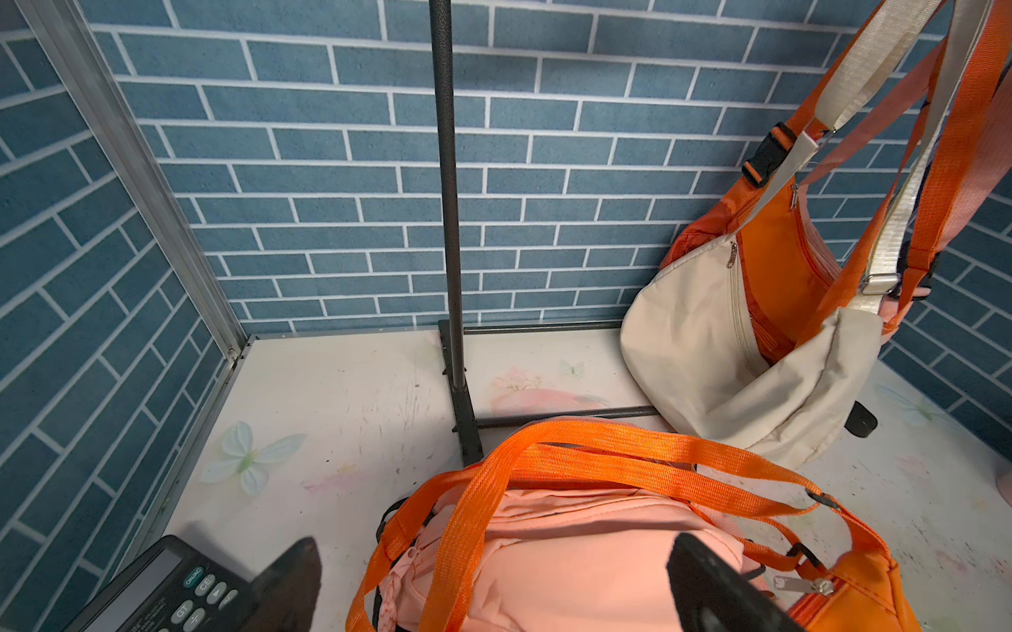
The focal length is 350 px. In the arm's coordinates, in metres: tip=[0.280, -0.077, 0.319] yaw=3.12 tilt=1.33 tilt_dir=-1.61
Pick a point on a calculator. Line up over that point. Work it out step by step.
Calculator: at (174, 591)
Where the gripper would land: below the picture
Gap right in the picture ~ -0.268 m
Gap up in the picture ~ 0.063 m
Picture right, in the arm's axes = (cos(yaw), sin(yaw)) = (cos(3.12), sin(3.12)) = (-1.000, 0.022)
Picture up, in the arm's axes = (-sin(yaw), cos(yaw)) = (-0.022, -1.000)
Move = gap right * picture right + gap up * picture up = -0.268 * (-1.000, 0.022) + 0.063 * (-0.022, -1.000) = (0.267, -0.069) m
Goal = tip + move = (0.280, -0.077) + (0.267, -0.069) = (0.547, -0.146) m
Length of the move = sqrt(0.267**2 + (-0.069)**2) = 0.276 m
Lined up already (within 0.02 m)? 0.276 >= 0.02, so no
